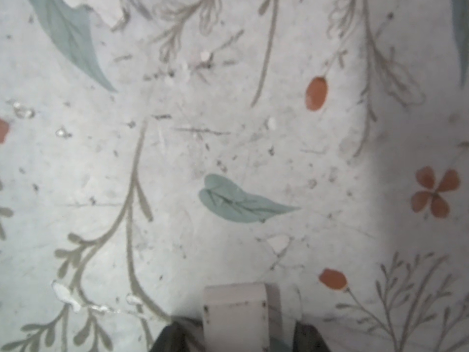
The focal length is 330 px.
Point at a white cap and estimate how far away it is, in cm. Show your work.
Position in the image: (234, 318)
Endpoints: (204, 322), (268, 319)
Size in pixels = sqrt((268 - 204)^2 + (322 - 319)^2) = 64 px
True size ≈ 1.8 cm
Depth = focal length * true size / size in pixels = 330 * 1.8 / 64 = 9.3 cm
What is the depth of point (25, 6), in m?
0.08
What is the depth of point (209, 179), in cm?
8.8
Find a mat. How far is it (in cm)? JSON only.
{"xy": [230, 98], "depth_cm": 8.5}
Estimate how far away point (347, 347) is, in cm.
9.9
